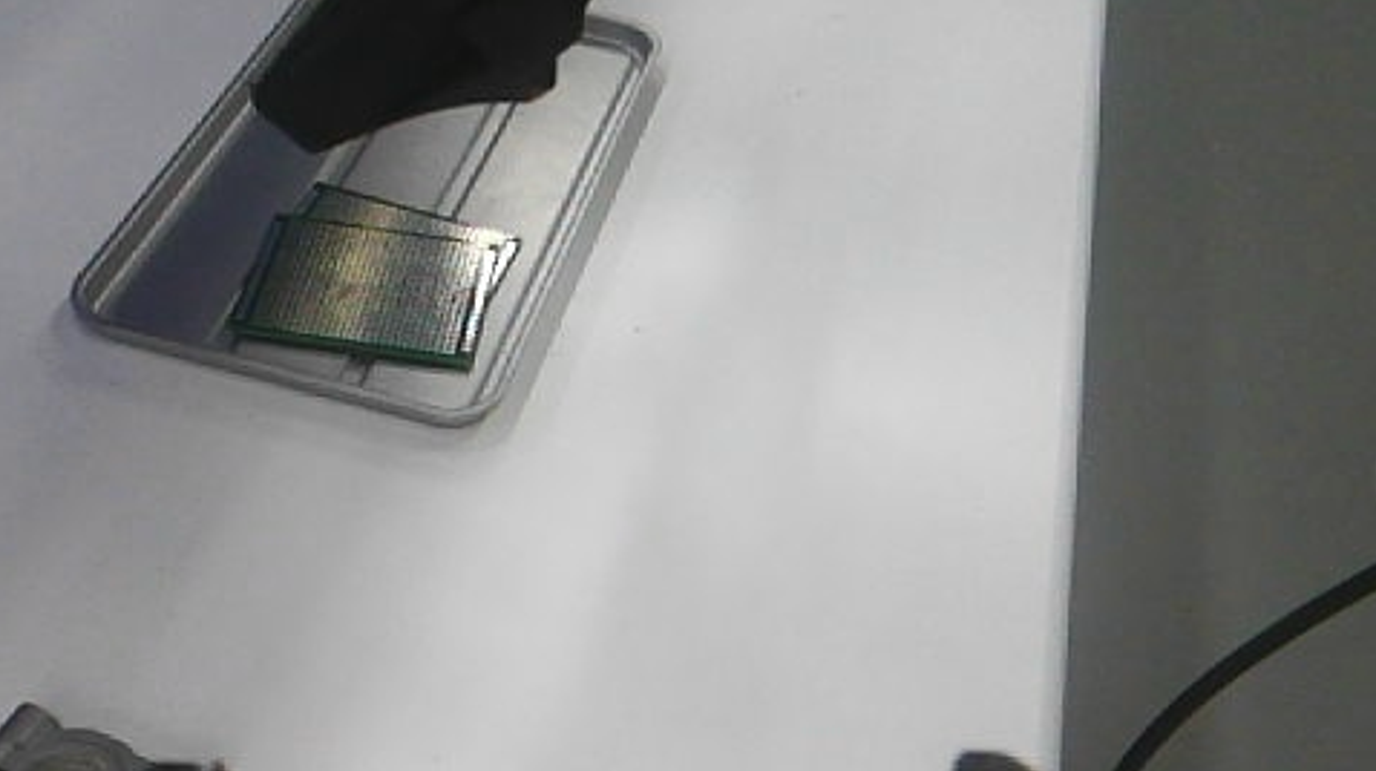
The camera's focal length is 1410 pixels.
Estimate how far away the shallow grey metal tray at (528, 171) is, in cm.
51.6
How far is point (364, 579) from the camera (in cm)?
40.8
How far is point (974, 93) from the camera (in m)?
0.58
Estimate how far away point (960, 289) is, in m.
0.51
